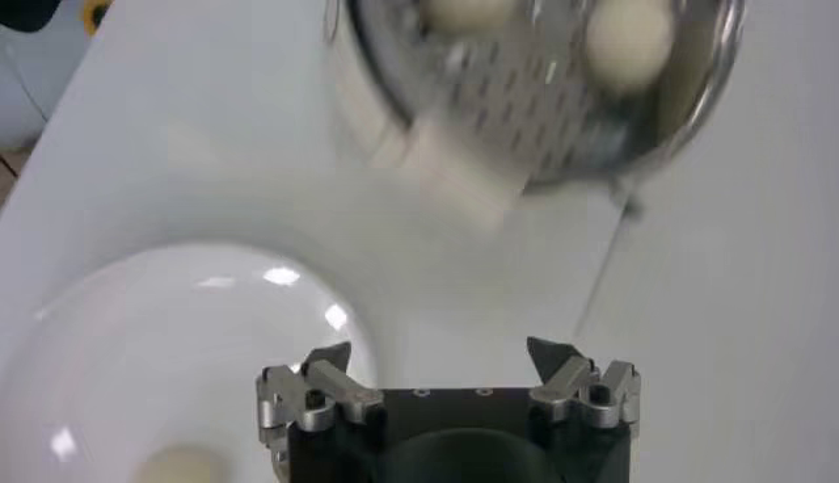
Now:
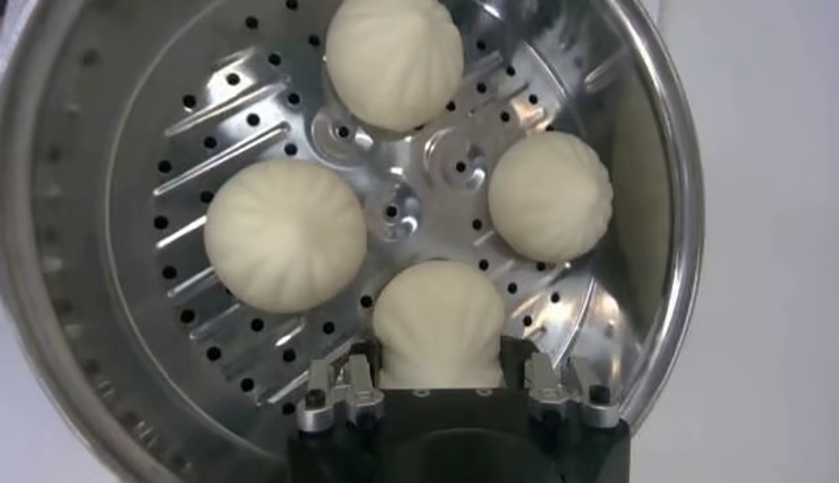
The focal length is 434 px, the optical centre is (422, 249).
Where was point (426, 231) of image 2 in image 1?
[547, 22]
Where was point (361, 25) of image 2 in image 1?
out of view
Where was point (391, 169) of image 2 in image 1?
out of view
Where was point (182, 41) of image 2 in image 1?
out of view
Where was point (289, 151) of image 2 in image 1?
out of view
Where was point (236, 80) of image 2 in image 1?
out of view
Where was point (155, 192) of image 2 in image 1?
out of view
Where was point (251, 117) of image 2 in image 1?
out of view
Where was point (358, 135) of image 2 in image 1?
out of view
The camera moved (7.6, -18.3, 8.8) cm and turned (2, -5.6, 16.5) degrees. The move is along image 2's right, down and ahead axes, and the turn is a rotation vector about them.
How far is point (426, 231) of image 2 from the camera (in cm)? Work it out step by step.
In image 1: (547, 22)
Lens distortion: small
Without the rotation = (547, 22) rotated by (-2, 5.6, -16.5) degrees = (522, 3)
Parallax in y = 3 − 231 = -228 px
Pixels from centre = 3 − 249 = -246 px
Depth = (focal length × move down − pixels from centre × move ahead) ÷ parallax = (434 × (-18.3) − (-246) × 8.8) ÷ (-228) = (-7942.2 − (-2164.8)) ÷ (-228) = -5777.4 ÷ (-228) = 25.3 cm
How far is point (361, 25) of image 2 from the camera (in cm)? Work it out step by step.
In image 1: out of view, so can't triangulate
Depth ≈ 20.8 cm
